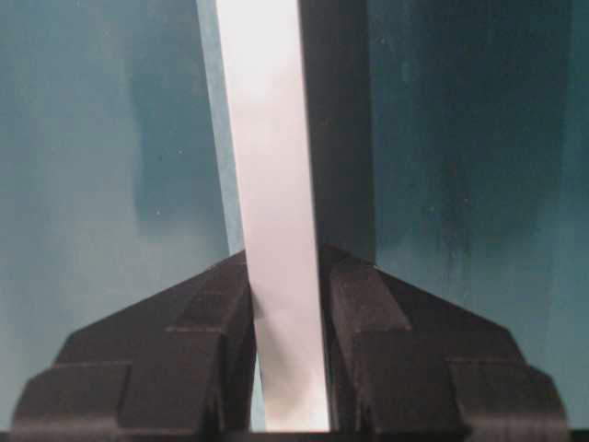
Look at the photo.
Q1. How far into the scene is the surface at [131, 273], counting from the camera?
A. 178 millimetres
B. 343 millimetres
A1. A.

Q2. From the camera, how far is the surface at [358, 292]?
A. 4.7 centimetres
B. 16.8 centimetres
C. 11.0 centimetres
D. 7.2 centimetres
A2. C.

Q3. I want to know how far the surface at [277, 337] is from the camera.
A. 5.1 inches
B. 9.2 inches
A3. A.

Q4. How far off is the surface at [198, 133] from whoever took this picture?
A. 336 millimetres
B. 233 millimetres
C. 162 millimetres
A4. C.

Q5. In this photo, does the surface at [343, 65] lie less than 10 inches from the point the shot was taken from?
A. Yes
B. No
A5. A.

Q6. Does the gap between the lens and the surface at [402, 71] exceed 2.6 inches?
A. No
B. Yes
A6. B.

